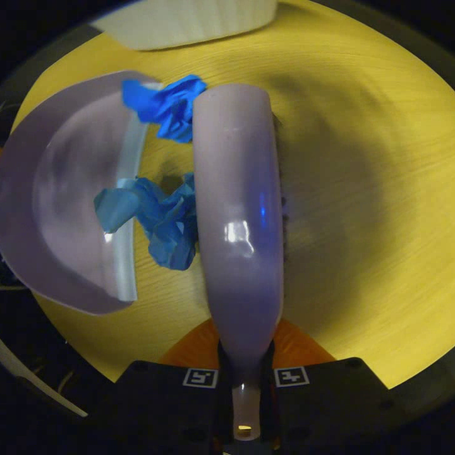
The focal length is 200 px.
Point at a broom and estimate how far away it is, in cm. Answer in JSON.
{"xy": [239, 208], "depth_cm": 7.4}
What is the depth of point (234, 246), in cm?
7.5
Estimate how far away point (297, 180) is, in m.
0.119
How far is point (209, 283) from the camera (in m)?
0.084
